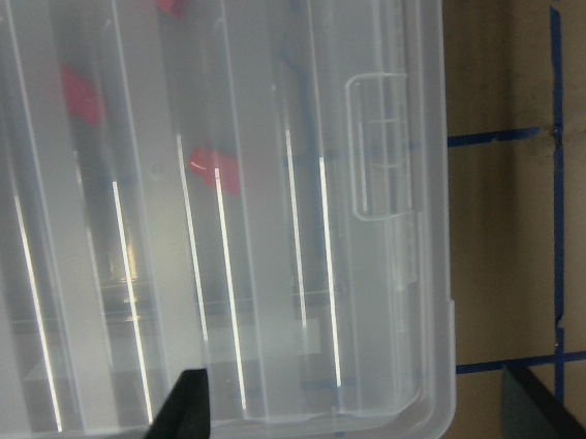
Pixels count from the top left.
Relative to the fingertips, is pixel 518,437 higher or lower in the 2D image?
lower

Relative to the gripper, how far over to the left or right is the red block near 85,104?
left 16.7 cm

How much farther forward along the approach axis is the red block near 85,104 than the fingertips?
around 17.0 cm

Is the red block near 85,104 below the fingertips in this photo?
no

